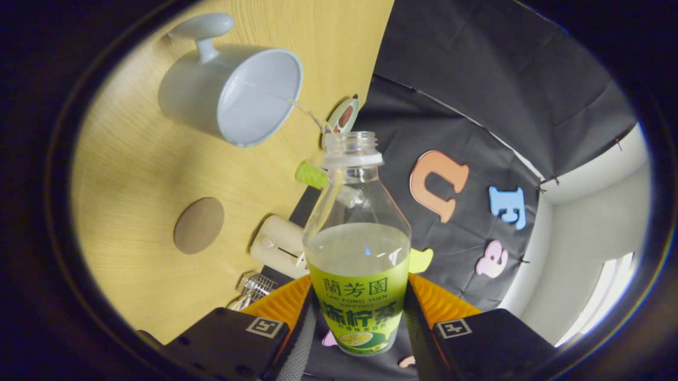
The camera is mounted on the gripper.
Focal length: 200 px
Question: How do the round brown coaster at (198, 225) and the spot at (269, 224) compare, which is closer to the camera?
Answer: The round brown coaster at (198, 225).

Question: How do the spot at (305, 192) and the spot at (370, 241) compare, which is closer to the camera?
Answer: The spot at (370, 241).

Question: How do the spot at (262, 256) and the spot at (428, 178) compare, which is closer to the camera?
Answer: The spot at (262, 256).

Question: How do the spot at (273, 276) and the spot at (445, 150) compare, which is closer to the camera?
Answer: The spot at (273, 276).

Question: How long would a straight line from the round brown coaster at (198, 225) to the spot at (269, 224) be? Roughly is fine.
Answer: About 9 inches.

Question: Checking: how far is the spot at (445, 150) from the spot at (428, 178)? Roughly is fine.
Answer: About 8 inches.

